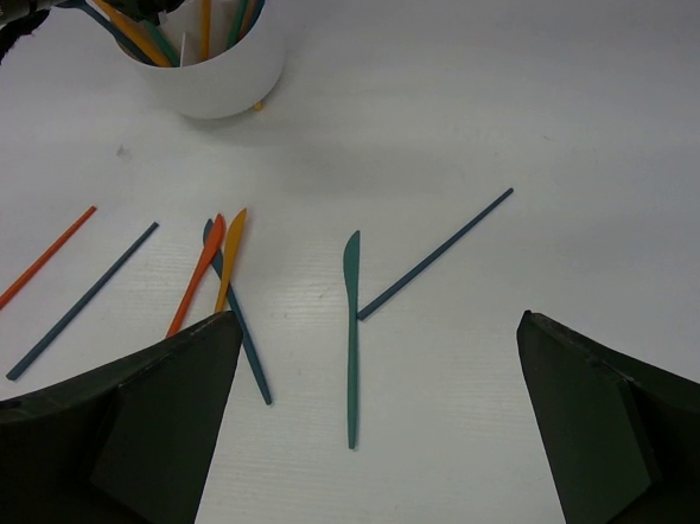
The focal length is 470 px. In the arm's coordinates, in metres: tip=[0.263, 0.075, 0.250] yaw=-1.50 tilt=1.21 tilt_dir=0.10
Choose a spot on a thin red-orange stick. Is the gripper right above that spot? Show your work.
Thin red-orange stick: pixel (64, 237)
Going straight down, the gripper lands at: (403, 386)
Gap right in the image ≈ -0.333 m
Gap up in the image ≈ 0.143 m
Image right, in the arm's axes = (cos(yaw), sin(yaw)) = (cos(-1.50), sin(-1.50)) = (0.071, -0.997)
Image up, in the arm's axes = (-sin(yaw), cos(yaw)) = (0.997, 0.071)
Move = gap right * image right + gap up * image up = -0.333 * (0.071, -0.997) + 0.143 * (0.997, 0.071) = (0.119, 0.342) m
Target = tip + move = (0.263, 0.075) + (0.119, 0.342) = (0.382, 0.417) m
Distance to move = sqrt(0.119^2 + 0.342^2) = 0.362 m
Lined up (within 0.02 m)? 0.362 >= 0.02, so no
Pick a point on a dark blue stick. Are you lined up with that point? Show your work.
Dark blue stick: pixel (375, 305)
Going straight down, the gripper lands at: (403, 386)
Gap right in the image ≈ -0.022 m
Gap up in the image ≈ 0.069 m
Image right, in the arm's axes = (cos(yaw), sin(yaw)) = (cos(-1.50), sin(-1.50)) = (0.071, -0.997)
Image up, in the arm's axes = (-sin(yaw), cos(yaw)) = (0.997, 0.071)
Move = gap right * image right + gap up * image up = -0.022 * (0.071, -0.997) + 0.069 * (0.997, 0.071) = (0.067, 0.027) m
Target = tip + move = (0.263, 0.075) + (0.067, 0.027) = (0.330, 0.102) m
Distance to move = sqrt(0.067^2 + 0.027^2) = 0.072 m
Lined up (within 0.02 m)? 0.072 >= 0.02, so no
